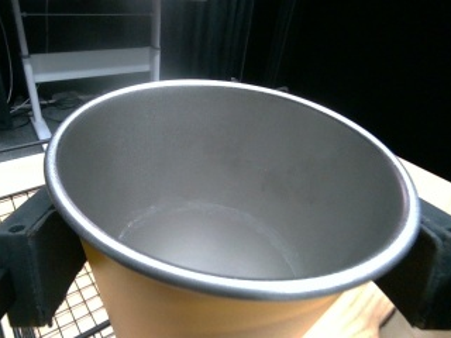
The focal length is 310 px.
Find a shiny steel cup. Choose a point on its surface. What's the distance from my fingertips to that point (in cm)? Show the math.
Where the fingertips would meet: at (210, 189), depth ≈ 11.4 cm
Shiny steel cup: at (236, 200), depth ≈ 12.1 cm
Ahead = object depth − fingertip depth = 12.1 − 11.4 = 0.7 cm
Right of the fingertips ≈ 1.1 cm
Down from the fingertips ≈ 0.5 cm
Distance = √(ahead² + right² + down²) = √(0.7² + 1.1² + 0.5²) = 1.4 cm
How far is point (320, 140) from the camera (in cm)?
8.8
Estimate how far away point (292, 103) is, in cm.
9.1
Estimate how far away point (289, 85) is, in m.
1.51
